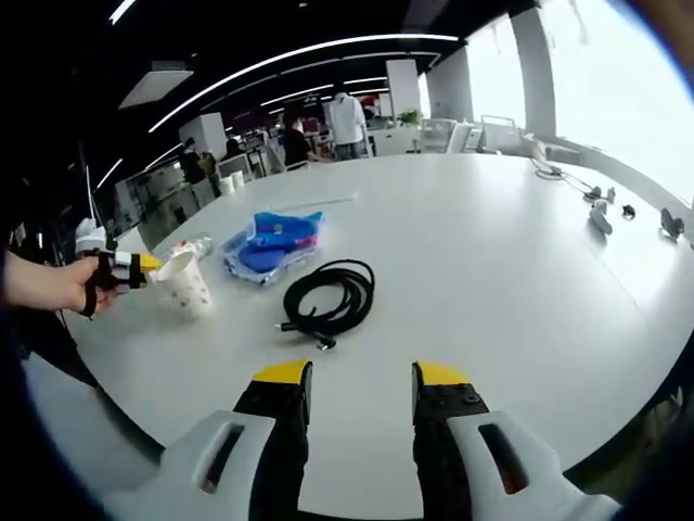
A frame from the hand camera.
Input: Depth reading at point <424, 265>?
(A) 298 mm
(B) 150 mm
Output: A
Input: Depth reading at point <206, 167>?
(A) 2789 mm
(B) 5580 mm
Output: A
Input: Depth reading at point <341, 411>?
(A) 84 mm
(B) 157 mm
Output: B
